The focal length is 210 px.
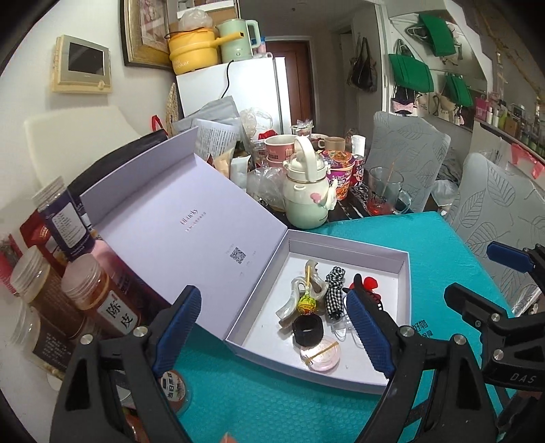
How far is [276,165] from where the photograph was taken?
0.46 m

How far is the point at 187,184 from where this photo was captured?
304 mm

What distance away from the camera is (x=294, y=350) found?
0.840 ft

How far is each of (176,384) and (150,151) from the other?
30.7 cm

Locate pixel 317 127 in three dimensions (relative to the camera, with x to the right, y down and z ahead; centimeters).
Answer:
(86.4, -193.8, 353.0)

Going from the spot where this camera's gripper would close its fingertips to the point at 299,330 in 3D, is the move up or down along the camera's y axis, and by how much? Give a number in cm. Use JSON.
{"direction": "down", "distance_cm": 9.5}

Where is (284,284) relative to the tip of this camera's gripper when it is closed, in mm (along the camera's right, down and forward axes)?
(23, 57, 215)

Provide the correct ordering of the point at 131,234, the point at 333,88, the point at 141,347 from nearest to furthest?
the point at 141,347
the point at 131,234
the point at 333,88

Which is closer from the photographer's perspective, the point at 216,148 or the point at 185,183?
the point at 185,183

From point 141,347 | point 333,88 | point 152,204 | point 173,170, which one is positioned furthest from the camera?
point 333,88

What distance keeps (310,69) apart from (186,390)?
4162mm

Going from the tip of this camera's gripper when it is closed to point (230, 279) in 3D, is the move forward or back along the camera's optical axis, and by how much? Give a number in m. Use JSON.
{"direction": "forward", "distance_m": 0.138}

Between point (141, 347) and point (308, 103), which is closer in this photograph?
point (141, 347)

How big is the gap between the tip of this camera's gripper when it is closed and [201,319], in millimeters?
144

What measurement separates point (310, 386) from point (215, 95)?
1.03 meters

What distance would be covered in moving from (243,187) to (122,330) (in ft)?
1.11

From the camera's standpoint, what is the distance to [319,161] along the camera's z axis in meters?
0.40

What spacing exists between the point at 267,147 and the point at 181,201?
249 mm

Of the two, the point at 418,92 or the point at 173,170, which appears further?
the point at 418,92

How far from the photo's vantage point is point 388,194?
1.354 ft

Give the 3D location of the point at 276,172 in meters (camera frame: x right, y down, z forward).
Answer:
(0.010, -0.112, 0.391)

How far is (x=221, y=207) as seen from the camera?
31.7cm

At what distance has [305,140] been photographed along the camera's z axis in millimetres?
359

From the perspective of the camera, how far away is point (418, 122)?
64.0 centimetres

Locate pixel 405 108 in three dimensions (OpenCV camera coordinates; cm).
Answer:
(117.8, -107.2, 132.1)

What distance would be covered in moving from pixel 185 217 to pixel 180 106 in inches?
33.21

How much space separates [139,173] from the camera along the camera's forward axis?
0.24 m
